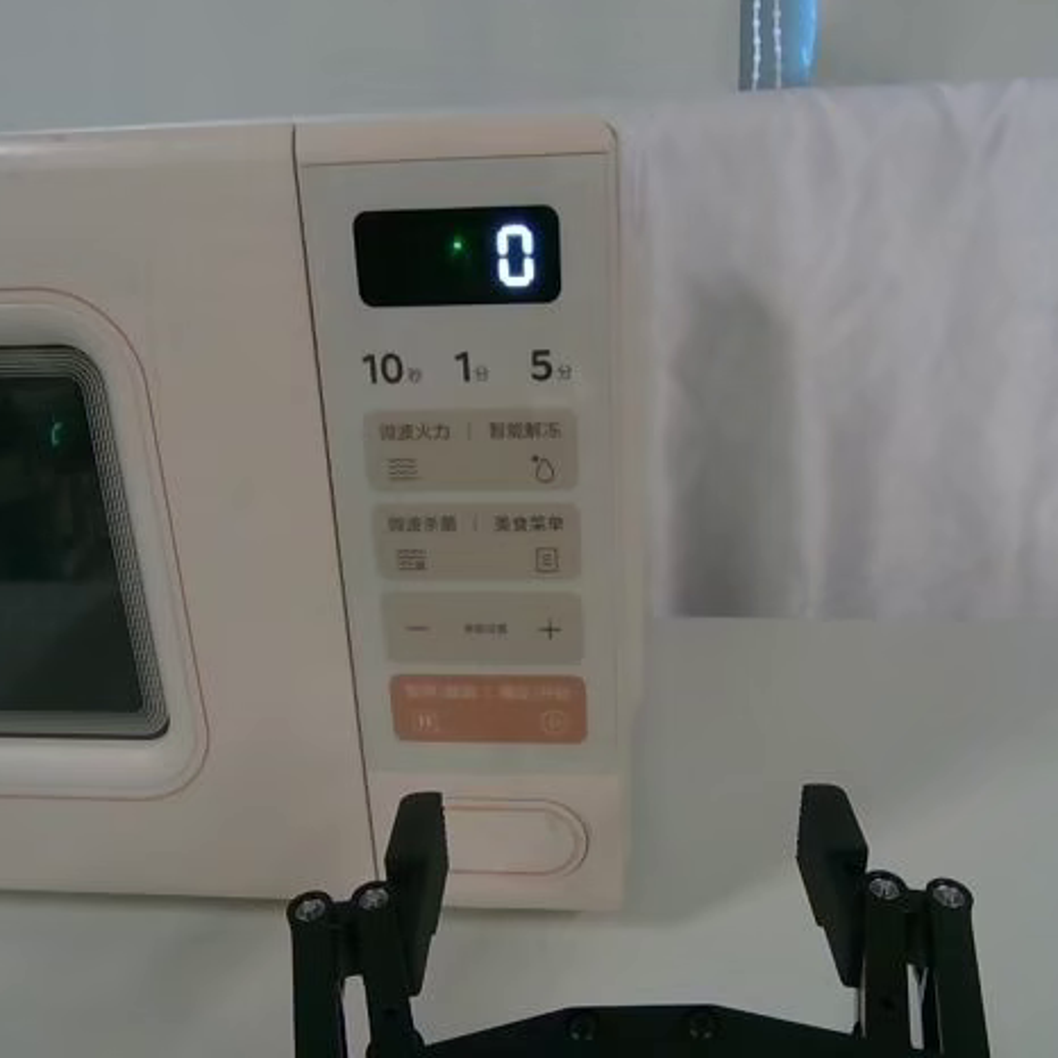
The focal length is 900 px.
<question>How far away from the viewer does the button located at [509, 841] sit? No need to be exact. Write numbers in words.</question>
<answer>eleven inches</answer>
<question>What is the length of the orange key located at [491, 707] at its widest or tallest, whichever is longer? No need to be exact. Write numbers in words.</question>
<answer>two inches</answer>
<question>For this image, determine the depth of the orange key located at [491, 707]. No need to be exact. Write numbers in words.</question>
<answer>eleven inches</answer>
